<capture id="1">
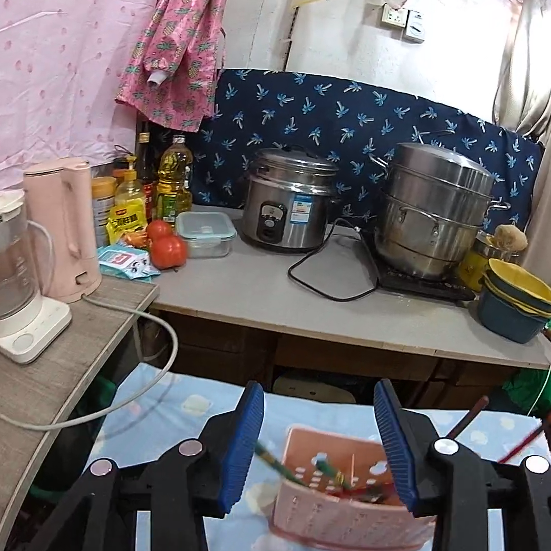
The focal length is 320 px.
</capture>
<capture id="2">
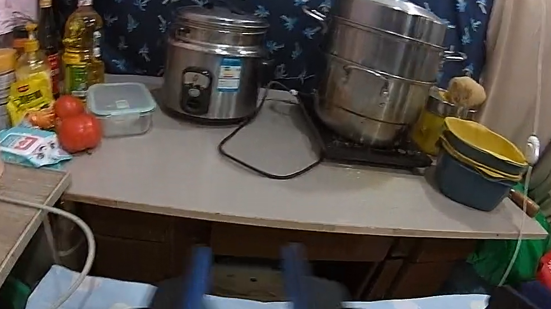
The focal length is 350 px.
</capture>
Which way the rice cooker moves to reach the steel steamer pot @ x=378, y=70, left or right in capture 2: right.
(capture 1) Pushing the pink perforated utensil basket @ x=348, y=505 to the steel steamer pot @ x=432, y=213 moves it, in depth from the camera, farther
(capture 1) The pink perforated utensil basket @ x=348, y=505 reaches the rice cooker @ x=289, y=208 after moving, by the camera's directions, 3.7 inches left, 15.5 inches up and 21.7 inches forward.
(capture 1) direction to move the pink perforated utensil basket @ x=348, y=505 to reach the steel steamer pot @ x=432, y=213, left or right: right
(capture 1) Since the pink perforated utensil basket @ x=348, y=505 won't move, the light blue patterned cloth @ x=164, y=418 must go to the right in the image to meet it.
